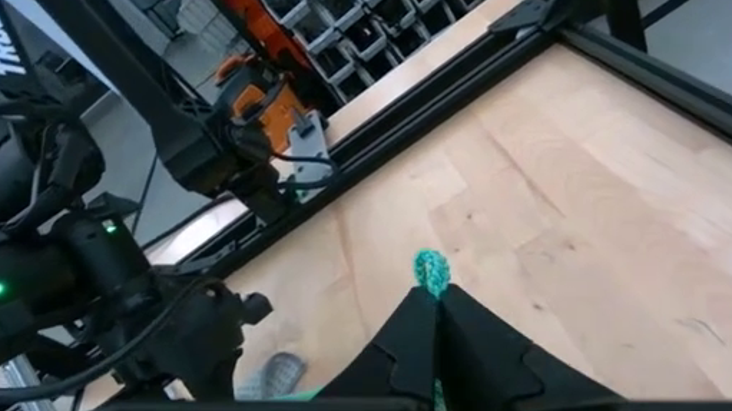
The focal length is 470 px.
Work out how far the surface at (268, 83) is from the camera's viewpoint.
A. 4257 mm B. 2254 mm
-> B. 2254 mm
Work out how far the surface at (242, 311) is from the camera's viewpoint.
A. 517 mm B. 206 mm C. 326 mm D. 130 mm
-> C. 326 mm
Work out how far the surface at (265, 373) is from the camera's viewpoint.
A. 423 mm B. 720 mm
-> A. 423 mm
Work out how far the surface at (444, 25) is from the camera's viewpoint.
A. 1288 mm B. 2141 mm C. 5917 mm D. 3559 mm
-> B. 2141 mm
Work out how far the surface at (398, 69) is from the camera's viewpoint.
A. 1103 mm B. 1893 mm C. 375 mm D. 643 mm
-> D. 643 mm
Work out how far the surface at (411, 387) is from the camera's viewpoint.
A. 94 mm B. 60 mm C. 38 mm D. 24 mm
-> B. 60 mm
